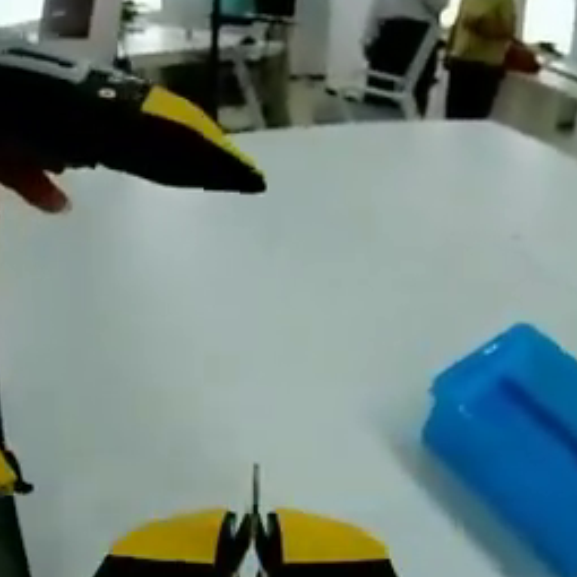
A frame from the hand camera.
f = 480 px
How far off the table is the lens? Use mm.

The camera is at 257mm.

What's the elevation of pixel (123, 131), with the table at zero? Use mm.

Its height is 211mm.

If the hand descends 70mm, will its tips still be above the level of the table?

yes

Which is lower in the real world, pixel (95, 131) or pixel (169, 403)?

Pixel (169, 403) is lower.

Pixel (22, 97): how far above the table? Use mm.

Its height is 227mm.

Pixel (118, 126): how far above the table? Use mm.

It's 213mm up.

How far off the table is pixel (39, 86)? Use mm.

It's 230mm up.

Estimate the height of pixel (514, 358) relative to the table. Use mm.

It's 29mm up.

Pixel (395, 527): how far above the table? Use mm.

Its height is 0mm.

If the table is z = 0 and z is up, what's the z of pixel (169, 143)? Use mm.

Its height is 206mm.

